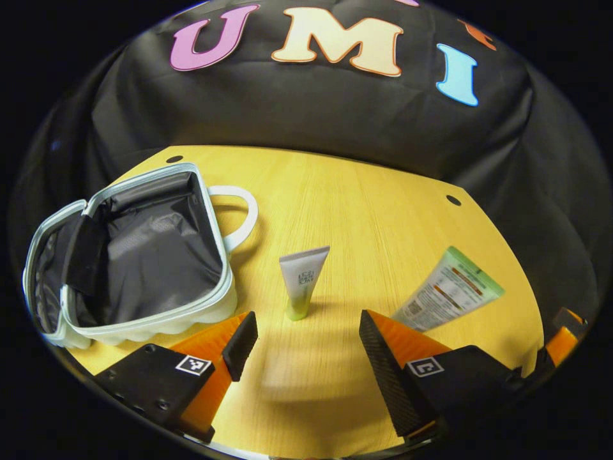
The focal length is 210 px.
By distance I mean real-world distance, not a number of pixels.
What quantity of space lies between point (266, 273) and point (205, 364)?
0.666 ft

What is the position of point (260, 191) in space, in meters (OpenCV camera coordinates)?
(-0.095, -0.091, 0.408)

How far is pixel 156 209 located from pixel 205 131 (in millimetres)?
376

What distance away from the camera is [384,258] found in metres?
0.306

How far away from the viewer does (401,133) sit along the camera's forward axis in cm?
48.3

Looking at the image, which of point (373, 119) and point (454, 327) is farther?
point (373, 119)

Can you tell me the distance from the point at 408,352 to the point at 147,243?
352mm

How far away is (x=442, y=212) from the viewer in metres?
0.438

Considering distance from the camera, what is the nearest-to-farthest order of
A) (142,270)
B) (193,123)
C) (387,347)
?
(387,347), (142,270), (193,123)

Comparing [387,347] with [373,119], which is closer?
[387,347]

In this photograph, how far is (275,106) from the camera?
1.496ft

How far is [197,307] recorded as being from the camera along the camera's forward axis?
151mm

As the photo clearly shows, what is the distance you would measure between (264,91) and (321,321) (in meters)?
0.595

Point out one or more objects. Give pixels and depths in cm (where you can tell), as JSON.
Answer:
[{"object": "larger green-topped tube", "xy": [446, 290]}, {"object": "small tube", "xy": [302, 281], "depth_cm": 15.5}, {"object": "wooden table", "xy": [363, 211], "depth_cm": 39.4}, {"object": "suitcase", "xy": [140, 261], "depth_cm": 22.3}]

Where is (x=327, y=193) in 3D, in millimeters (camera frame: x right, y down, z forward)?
(46, -88, 429)

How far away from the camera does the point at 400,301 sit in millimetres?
248

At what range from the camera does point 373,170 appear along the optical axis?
551 millimetres

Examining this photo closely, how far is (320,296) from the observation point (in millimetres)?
245
